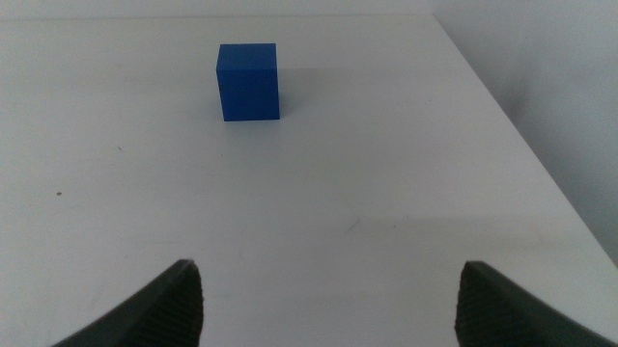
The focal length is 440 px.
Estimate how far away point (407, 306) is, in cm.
24.3
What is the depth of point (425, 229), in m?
0.288
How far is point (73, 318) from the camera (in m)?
0.237
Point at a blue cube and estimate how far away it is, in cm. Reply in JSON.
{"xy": [248, 81], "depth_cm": 36.9}
